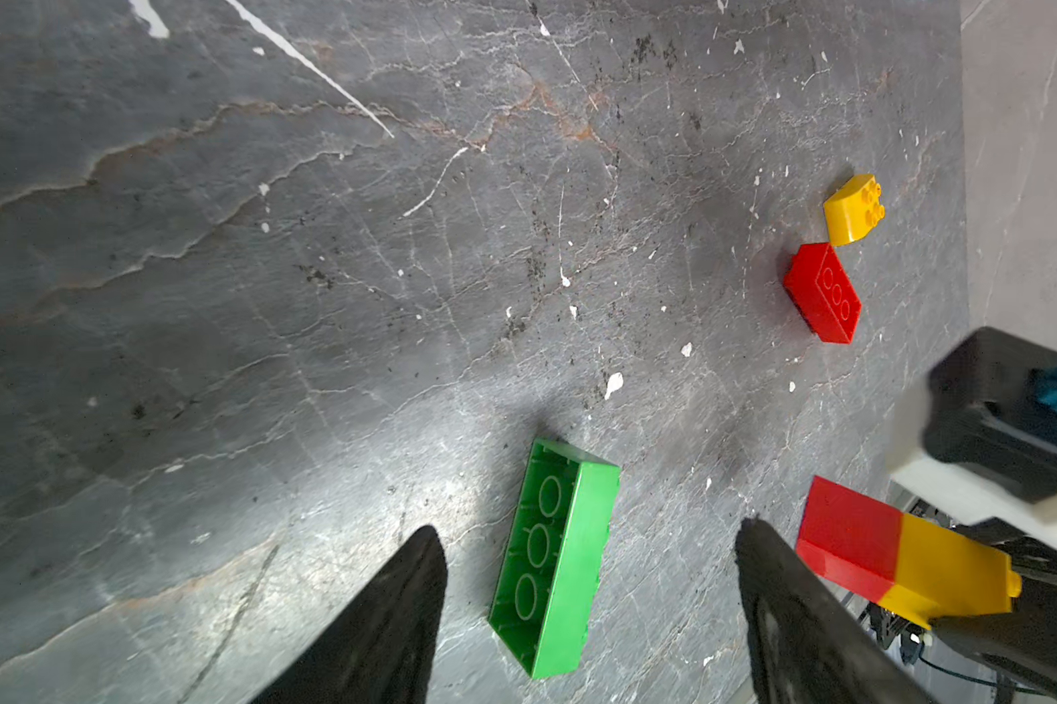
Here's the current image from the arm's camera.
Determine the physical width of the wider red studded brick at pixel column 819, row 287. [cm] 3.9 centimeters
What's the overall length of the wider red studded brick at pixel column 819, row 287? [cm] 7.0 centimeters
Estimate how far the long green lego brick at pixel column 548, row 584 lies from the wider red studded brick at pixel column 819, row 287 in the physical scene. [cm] 22.5 centimeters
